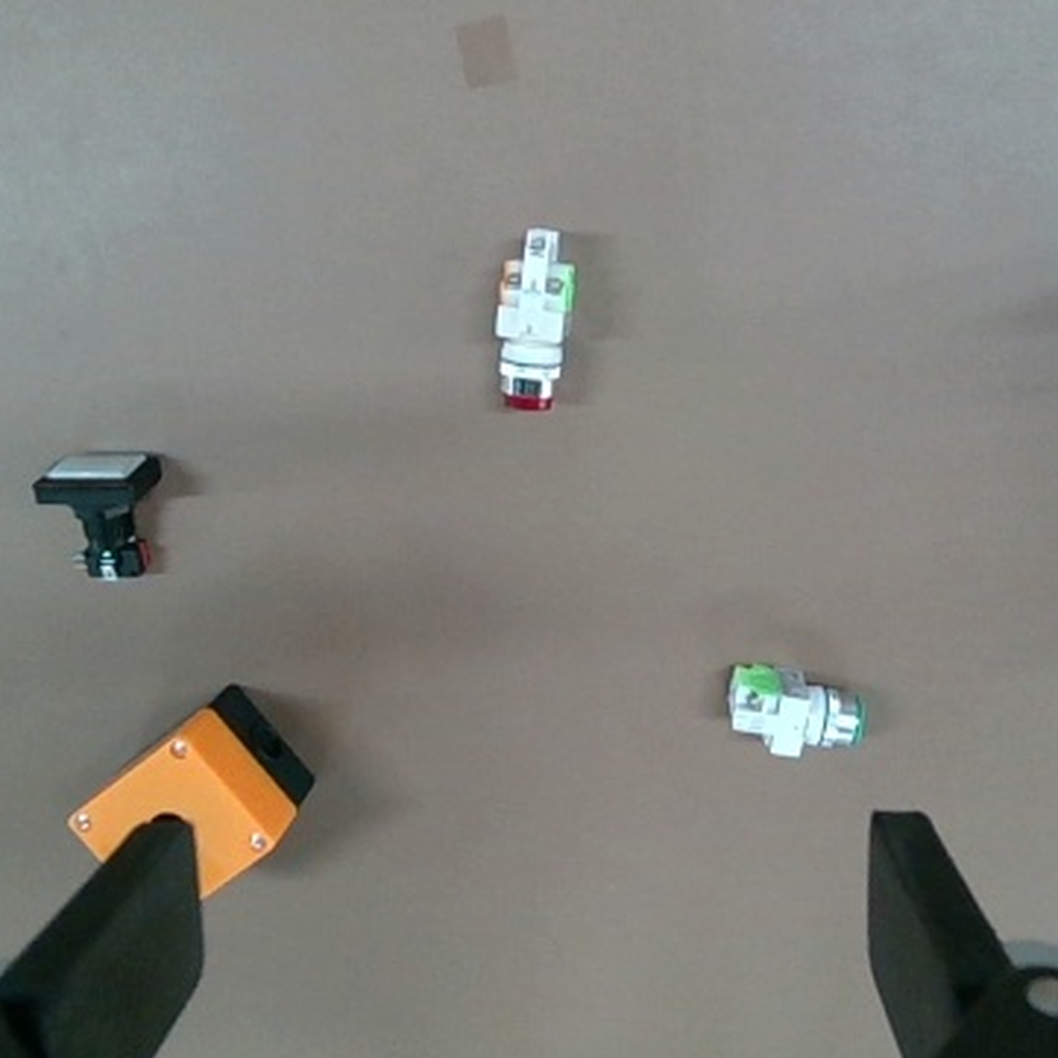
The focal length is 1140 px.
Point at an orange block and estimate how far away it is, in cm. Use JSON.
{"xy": [194, 786], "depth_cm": 53.1}
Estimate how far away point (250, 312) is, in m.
0.560
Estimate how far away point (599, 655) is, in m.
0.581
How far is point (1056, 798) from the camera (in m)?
0.579
